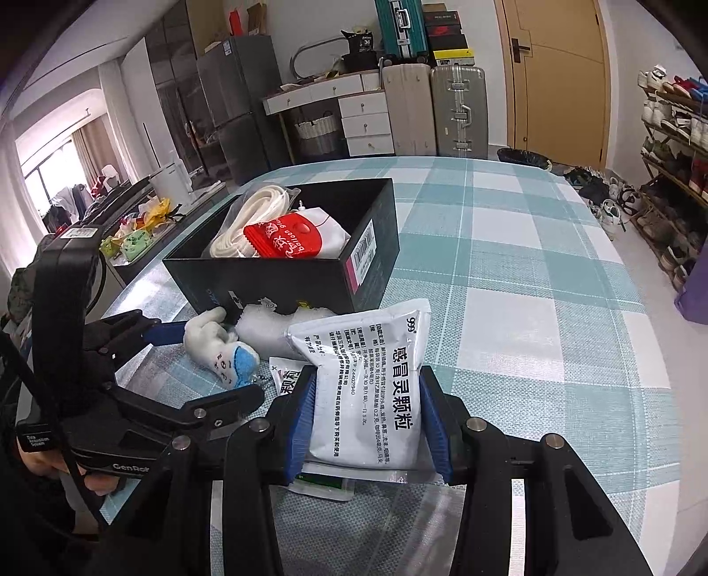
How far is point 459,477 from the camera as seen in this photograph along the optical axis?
0.204ft

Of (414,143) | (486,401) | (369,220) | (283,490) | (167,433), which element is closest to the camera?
(167,433)

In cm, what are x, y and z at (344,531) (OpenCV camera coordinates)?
(-1.2, 11.4, 10.3)

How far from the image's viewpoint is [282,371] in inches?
6.35

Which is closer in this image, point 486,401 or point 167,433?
point 167,433

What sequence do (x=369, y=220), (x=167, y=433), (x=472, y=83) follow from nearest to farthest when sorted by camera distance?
1. (x=167, y=433)
2. (x=369, y=220)
3. (x=472, y=83)

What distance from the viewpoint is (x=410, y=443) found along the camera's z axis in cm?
9.6

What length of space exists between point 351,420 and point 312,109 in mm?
2556

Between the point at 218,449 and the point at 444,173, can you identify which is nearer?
the point at 218,449

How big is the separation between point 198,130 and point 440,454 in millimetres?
3208

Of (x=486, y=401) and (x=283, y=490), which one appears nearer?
(x=283, y=490)

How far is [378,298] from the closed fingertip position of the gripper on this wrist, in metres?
0.085

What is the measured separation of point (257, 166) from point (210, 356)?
2.435 m

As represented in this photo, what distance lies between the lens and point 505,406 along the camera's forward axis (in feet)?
0.451

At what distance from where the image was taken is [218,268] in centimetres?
16.6

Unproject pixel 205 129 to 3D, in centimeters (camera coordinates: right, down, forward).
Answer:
(-163.4, -180.0, 194.8)

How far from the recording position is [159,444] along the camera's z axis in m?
0.090

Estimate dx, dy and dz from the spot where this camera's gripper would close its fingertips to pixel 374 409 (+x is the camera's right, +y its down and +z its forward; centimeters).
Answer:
(0.2, 0.5, -2.4)

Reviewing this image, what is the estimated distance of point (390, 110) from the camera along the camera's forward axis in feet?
4.793

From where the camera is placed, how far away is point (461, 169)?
1.335 ft

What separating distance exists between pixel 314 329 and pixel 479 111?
1.807 metres

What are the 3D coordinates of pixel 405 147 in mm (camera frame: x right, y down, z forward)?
(267, -1100, 1639)

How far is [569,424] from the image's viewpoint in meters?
0.117

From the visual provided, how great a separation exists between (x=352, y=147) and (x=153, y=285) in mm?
1858

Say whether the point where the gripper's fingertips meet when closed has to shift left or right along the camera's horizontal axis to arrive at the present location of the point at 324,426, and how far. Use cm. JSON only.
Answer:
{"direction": "left", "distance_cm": 1.9}

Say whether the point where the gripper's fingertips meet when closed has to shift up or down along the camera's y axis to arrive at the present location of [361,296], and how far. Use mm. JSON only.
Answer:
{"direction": "up", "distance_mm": 43}

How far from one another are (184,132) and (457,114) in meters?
2.722
